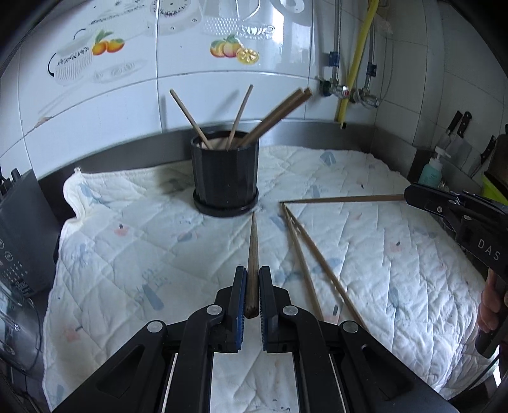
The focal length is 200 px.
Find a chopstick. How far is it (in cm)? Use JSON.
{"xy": [173, 93], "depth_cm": 26.3}
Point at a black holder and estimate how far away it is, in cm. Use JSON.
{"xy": [224, 175], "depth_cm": 26.7}
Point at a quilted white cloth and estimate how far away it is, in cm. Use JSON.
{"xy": [140, 257], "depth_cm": 23.3}
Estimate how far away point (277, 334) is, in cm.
7.0
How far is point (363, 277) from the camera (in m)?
0.223
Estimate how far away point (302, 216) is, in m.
0.315
